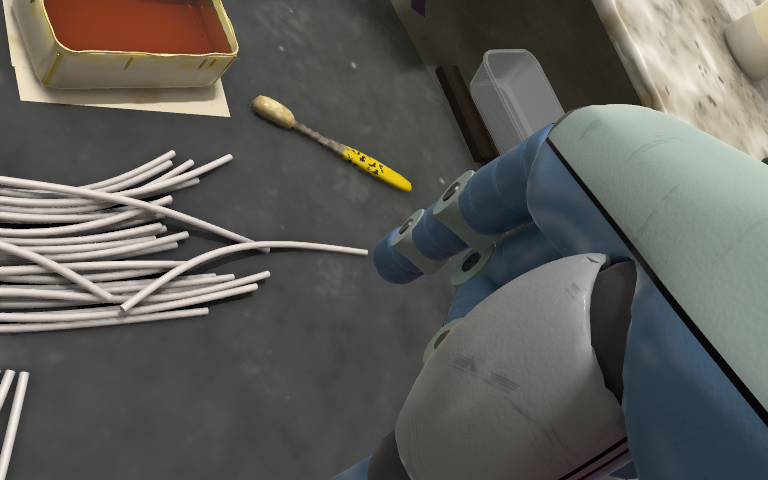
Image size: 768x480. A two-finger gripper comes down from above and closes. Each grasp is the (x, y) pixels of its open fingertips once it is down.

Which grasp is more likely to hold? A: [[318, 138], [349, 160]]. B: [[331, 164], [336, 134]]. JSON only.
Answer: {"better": "B", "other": "too_narrow"}

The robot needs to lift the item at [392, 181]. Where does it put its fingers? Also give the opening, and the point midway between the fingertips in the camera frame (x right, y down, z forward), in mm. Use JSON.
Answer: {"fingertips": [[332, 163], [335, 136]], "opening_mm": 34, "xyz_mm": [-48, -87, 657]}

